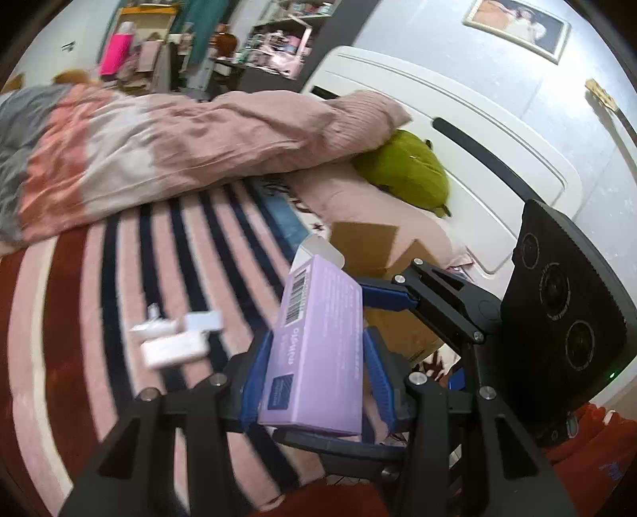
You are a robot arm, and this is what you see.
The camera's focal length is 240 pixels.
(1) If the white power bank at 175,350 were pushed directly away from the centre of the photo, which way would it move in the image, right or left?
Solution: Left.
(2) If this image were displayed normally, would the small adapter at 203,320 show up on the right or left half?
Solution: Left.
